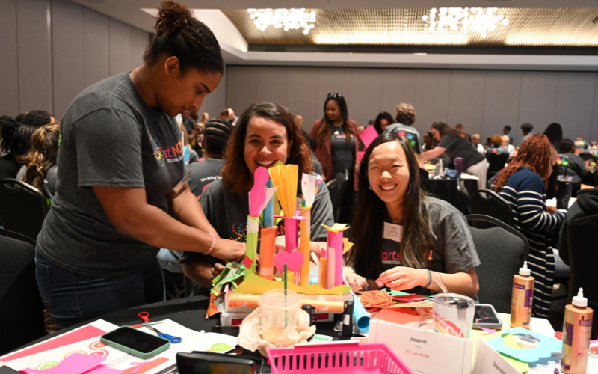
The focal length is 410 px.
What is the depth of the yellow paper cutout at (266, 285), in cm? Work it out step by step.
Edge pixels: (241, 283), (349, 292)
Actual size ≈ 30.8 cm
Size in pixels = √((349 − 241)² + (292 − 283)²) = 108 px
Distance = focal length × actual size ÷ size in pixels = 410 × 30.8 ÷ 108 = 116.9 cm
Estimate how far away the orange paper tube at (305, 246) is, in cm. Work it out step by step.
Edge pixels: (305, 207), (304, 286)
Actual size ≈ 23.4 cm
Size in pixels = √((305 − 304)² + (286 − 207)²) = 79 px
Distance = focal length × actual size ÷ size in pixels = 410 × 23.4 ÷ 79 = 121.4 cm
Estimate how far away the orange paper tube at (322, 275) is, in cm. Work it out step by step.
Edge pixels: (323, 257), (322, 287)
Actual size ≈ 9.0 cm
Size in pixels = √((323 − 322)² + (287 − 257)²) = 30 px
Distance = focal length × actual size ÷ size in pixels = 410 × 9.0 ÷ 30 = 123.0 cm
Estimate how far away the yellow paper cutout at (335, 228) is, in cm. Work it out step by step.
Edge pixels: (325, 228), (349, 227)
Actual size ≈ 7.1 cm
Size in pixels = √((349 − 325)² + (228 − 227)²) = 24 px
Distance = focal length × actual size ÷ size in pixels = 410 × 7.1 ÷ 24 = 121.3 cm
